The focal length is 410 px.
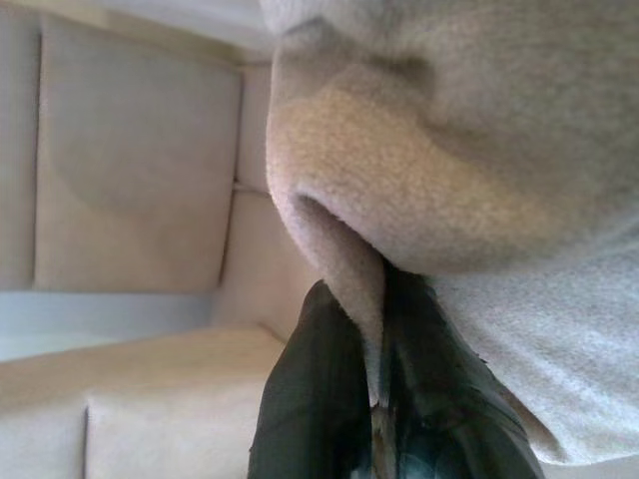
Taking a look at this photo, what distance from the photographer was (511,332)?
93 mm

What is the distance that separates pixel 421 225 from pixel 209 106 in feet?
3.033

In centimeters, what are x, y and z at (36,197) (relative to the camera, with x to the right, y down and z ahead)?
(-57.0, -8.6, 80.5)

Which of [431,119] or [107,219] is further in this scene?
[107,219]

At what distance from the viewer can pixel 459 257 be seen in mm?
62

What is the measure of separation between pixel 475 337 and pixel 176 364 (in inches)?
30.19

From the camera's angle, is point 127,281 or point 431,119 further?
point 127,281

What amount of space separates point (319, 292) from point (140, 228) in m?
0.921

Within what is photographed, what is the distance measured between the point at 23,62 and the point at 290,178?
0.960 m

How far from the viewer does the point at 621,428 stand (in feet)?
0.308

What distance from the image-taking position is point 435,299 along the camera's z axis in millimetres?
65

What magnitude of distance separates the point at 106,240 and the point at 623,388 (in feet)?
3.105

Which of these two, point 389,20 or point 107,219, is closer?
point 389,20

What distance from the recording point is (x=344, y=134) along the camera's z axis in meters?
0.061

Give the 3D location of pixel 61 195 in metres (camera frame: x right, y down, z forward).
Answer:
(-0.529, -0.091, 0.820)

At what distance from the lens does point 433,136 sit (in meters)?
0.060

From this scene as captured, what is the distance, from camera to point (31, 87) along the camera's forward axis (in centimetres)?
77.7

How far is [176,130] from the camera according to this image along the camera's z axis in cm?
87.6

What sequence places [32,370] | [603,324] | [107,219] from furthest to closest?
1. [107,219]
2. [32,370]
3. [603,324]

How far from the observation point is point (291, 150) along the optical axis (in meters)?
0.063

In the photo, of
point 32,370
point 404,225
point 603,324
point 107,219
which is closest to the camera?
point 404,225

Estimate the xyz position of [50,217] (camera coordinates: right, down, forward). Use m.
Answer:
(-0.552, -0.047, 0.821)

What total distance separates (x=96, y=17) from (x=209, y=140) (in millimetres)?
299
